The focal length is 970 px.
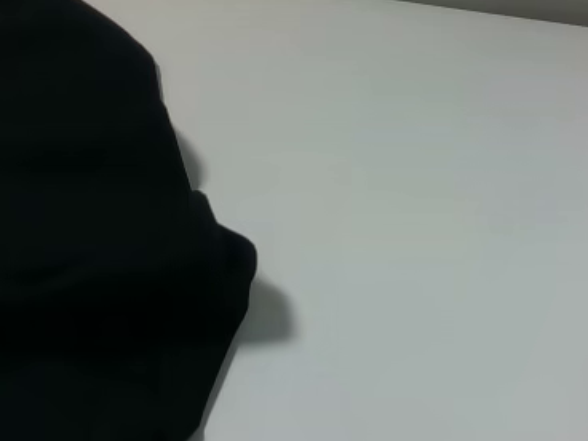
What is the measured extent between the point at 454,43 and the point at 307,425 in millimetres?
322

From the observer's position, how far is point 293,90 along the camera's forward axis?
0.599 metres

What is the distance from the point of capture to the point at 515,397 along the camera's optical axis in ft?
1.475

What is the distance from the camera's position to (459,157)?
57.0 centimetres

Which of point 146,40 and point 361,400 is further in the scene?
point 146,40

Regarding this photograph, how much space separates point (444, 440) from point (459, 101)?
0.252 meters

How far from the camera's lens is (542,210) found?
54.5 cm

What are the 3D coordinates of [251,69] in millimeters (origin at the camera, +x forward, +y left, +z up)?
(610, 26, 93)

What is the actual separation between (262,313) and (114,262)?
0.077 meters

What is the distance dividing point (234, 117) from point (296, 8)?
125mm

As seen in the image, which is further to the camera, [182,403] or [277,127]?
[277,127]

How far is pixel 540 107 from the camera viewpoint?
2.007 ft

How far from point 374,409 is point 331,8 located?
32.4 cm

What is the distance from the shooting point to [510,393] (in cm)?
45.1

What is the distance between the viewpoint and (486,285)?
0.500 metres

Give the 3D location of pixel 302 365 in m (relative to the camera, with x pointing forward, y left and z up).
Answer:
(0.452, -0.004, -0.068)

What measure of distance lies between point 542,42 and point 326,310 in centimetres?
29.3

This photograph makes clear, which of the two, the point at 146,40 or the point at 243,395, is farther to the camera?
the point at 146,40

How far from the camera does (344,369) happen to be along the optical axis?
1.483 ft

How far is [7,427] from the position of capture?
39.6 centimetres

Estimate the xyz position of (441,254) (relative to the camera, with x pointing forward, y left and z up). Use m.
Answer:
(0.512, -0.078, -0.018)
